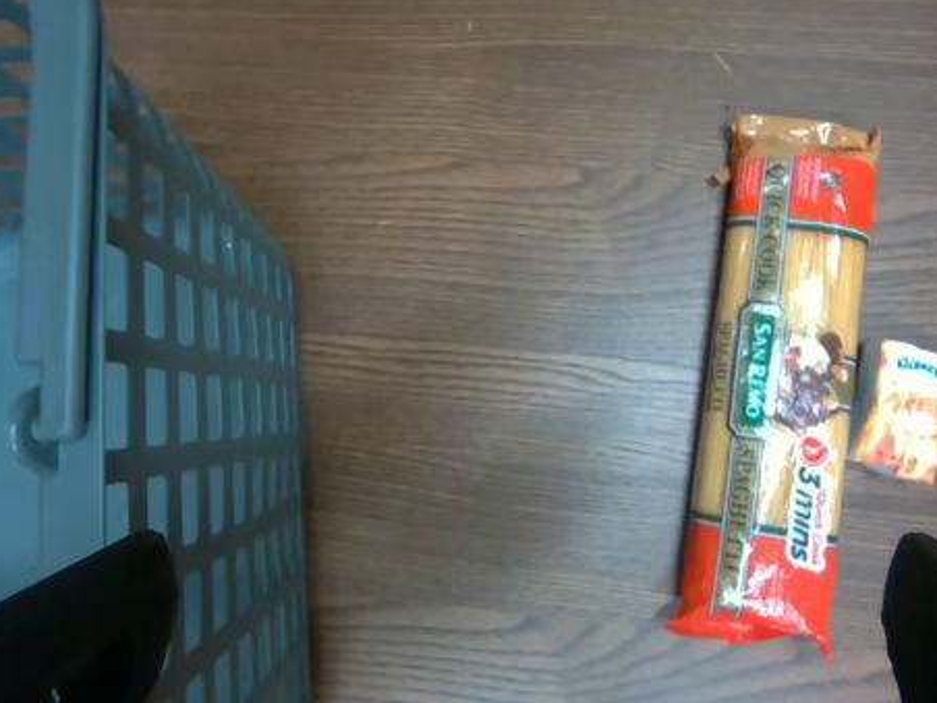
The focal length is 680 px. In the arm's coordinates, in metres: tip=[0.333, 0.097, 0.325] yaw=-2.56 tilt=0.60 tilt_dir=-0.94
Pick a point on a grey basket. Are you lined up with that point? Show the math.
Grey basket: pixel (77, 409)
Going straight down, the gripper lands at: (537, 460)
Gap right in the picture ≈ -0.112 m
Gap up in the picture ≈ 0.023 m
Picture right, in the arm's axes = (cos(yaw), sin(yaw)) = (cos(-2.56), sin(-2.56)) = (-0.836, -0.549)
Picture up, in the arm's axes = (-sin(yaw), cos(yaw)) = (0.549, -0.836)
Move = gap right × picture right + gap up × picture up = -0.112 × (-0.836, -0.549) + 0.023 × (0.549, -0.836) = (0.106, 0.042) m
Goal = tip + move = (0.333, 0.097) + (0.106, 0.042) = (0.439, 0.139) m
Length of the move = √(0.106² + 0.042²) = 0.114 m
Lined up (within 0.02 m)? 0.114 ≥ 0.02, so no
